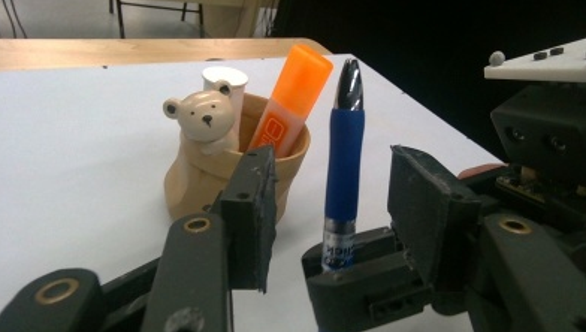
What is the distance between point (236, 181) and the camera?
8.3cm

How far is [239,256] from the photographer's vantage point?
76 millimetres

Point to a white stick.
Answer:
(227, 78)

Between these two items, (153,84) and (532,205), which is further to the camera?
(153,84)

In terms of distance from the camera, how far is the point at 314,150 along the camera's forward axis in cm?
33.2

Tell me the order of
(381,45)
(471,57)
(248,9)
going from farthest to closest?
(248,9) > (381,45) > (471,57)

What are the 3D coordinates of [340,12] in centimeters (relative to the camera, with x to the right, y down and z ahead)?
(17.4, -56.5, 119.2)

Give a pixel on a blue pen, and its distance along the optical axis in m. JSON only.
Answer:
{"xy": [344, 160], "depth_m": 0.095}

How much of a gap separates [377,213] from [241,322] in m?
0.154

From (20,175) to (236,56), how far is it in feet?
1.083

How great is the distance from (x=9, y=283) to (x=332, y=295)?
0.557 ft

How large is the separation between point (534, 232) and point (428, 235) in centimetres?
2.2

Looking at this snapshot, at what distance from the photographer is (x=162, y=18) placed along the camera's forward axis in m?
2.001

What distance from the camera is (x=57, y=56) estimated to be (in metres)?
0.359

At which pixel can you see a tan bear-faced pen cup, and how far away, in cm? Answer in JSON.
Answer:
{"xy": [208, 174], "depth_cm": 18.3}

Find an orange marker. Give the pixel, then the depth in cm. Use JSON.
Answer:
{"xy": [290, 100], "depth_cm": 19.6}

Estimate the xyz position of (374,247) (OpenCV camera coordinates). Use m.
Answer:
(0.033, 0.033, 0.131)

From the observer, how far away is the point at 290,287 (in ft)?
0.692

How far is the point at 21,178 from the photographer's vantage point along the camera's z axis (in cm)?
21.5

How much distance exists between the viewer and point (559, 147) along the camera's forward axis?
0.125 meters

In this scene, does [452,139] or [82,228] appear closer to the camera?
[82,228]
